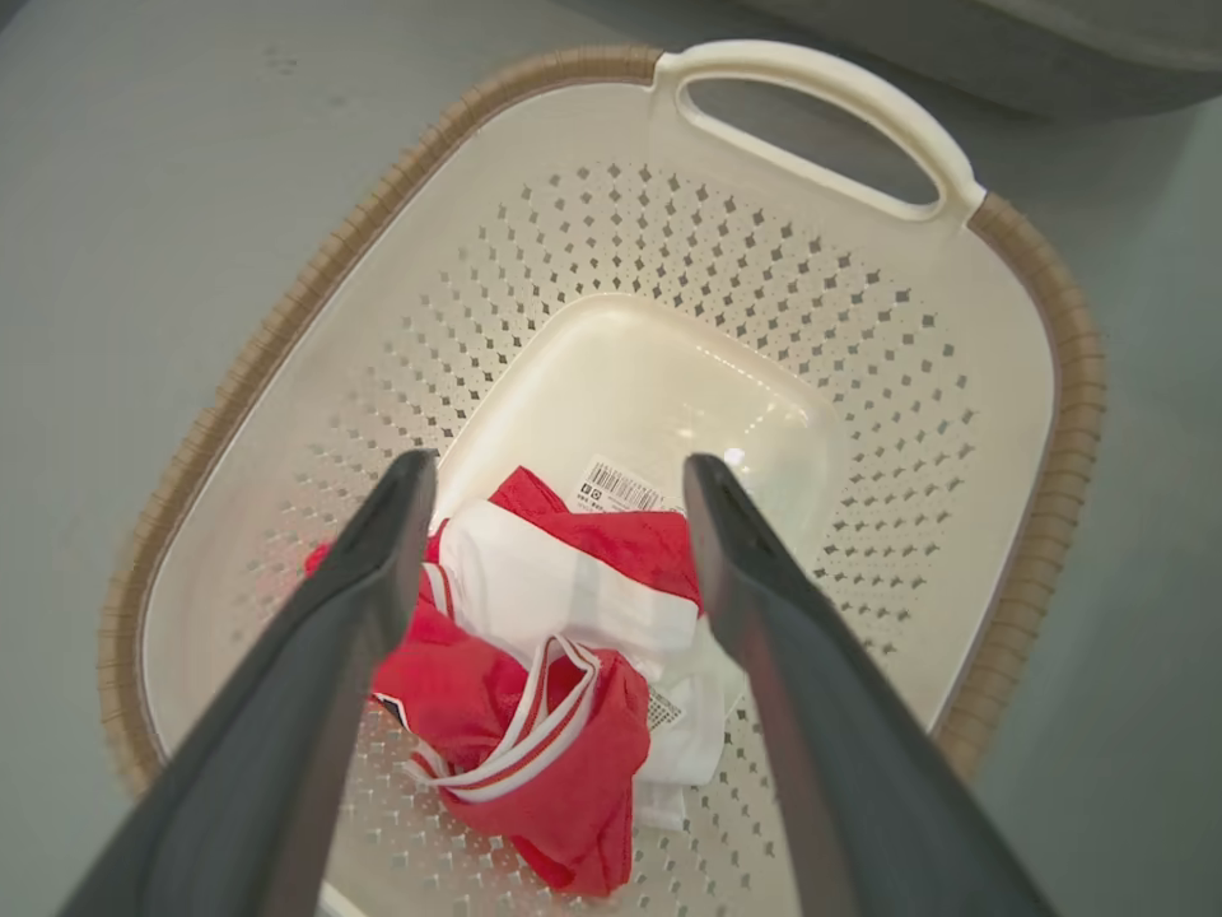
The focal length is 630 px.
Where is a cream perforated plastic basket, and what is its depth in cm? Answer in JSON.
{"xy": [611, 291], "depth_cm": 34.4}
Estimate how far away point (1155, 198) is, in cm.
34.9
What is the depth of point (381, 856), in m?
0.20
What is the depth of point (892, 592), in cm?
23.2
